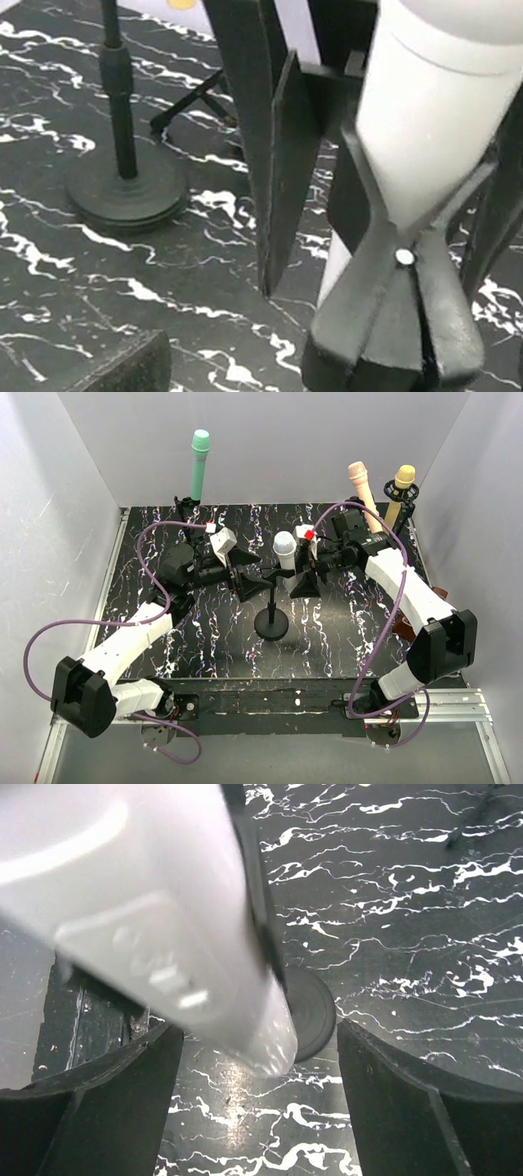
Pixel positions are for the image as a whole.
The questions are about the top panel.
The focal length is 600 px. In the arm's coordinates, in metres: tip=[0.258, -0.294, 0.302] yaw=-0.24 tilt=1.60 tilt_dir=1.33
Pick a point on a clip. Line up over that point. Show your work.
Clip: pixel (394, 315)
Spot straight below the gripper: (344, 346)
Gap right in the picture ≈ 0.009 m
Gap up in the picture ≈ -0.003 m
Picture right, in the arm's axes = (cos(yaw), sin(yaw)) = (cos(-0.24), sin(-0.24)) = (0.971, -0.238)
Picture up, in the arm's axes = (-sin(yaw), cos(yaw)) = (0.238, 0.971)
Move = gap right × picture right + gap up × picture up = 0.009 × (0.971, -0.238) + (-0.003) × (0.238, 0.971) = (0.008, -0.005) m
New position = tip + move = (0.258, -0.294) + (0.008, -0.005) = (0.266, -0.299) m
Distance to move = √(0.008² + (-0.005)²) = 0.009 m
Lined up before moving (within 0.02 m)? 0.009 < 0.02, so yes
